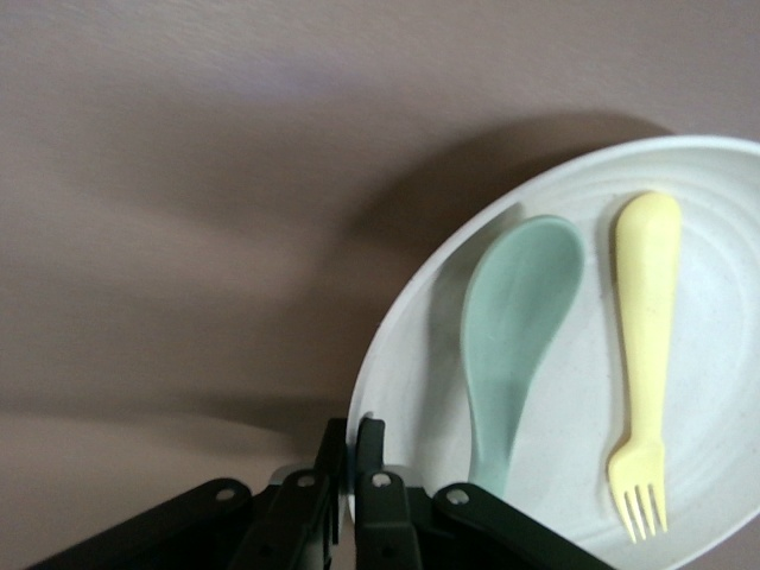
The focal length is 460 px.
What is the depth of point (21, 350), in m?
0.139
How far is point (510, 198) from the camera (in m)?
0.130
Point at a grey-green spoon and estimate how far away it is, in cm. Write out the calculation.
Pixel: (526, 278)
Endpoints: (471, 428), (549, 216)
Span in pixels = √((549 − 471)² + (428 − 216)²) = 226 px
Actual span ≈ 7.4 cm
Depth = focal length × actual span ÷ span in pixels = 460 × 7.4 ÷ 226 = 15.1 cm
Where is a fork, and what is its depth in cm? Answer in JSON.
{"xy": [647, 230], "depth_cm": 14.0}
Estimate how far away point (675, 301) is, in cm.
16.1
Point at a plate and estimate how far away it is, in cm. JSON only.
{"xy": [410, 385], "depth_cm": 15.3}
